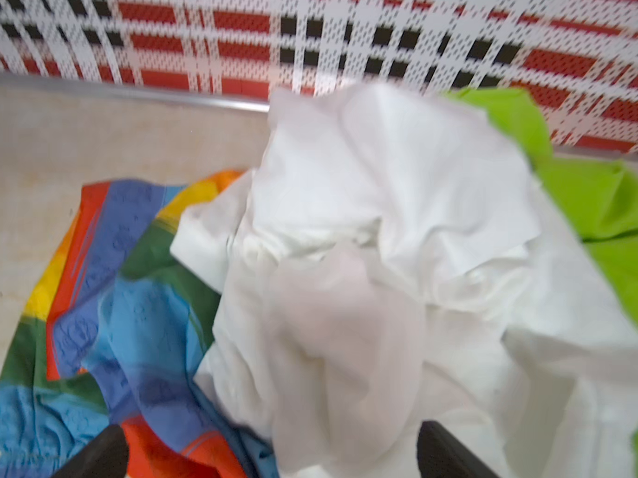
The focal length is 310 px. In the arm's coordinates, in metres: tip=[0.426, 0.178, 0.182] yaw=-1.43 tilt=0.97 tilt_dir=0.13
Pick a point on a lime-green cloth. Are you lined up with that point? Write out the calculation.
Lime-green cloth: at (634, 222)
Spot straight below the gripper: (267, 446)
Offset right in the image ≈ 0.230 m
Offset up in the image ≈ 0.114 m
Image right, in the arm's axes = (cos(yaw), sin(yaw)) = (cos(-1.43), sin(-1.43)) = (0.140, -0.990)
Image up, in the arm's axes = (-sin(yaw), cos(yaw)) = (0.990, 0.140)
Move = offset right × image right + offset up × image up = 0.230 × (0.140, -0.990) + 0.114 × (0.990, 0.140) = (0.145, -0.212) m
Target = tip + move = (0.426, 0.178) + (0.145, -0.212) = (0.571, -0.034) m
Distance to move = √(0.145² + (-0.212)²) = 0.257 m
Lined up (within 0.02 m)? 0.257 ≥ 0.02, so no
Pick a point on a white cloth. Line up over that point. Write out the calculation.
White cloth: at (417, 296)
Spot straight below the gripper: (267, 446)
Offset right in the image ≈ 0.082 m
Offset up in the image ≈ 0.067 m
Image right, in the arm's axes = (cos(yaw), sin(yaw)) = (cos(-1.43), sin(-1.43)) = (0.140, -0.990)
Image up, in the arm's axes = (-sin(yaw), cos(yaw)) = (0.990, 0.140)
Move = offset right × image right + offset up × image up = 0.082 × (0.140, -0.990) + 0.067 × (0.990, 0.140) = (0.078, -0.072) m
Target = tip + move = (0.426, 0.178) + (0.078, -0.072) = (0.504, 0.106) m
Distance to move = √(0.078² + (-0.072)²) = 0.106 m
Lined up already (within 0.02 m)? 0.106 ≥ 0.02, so no
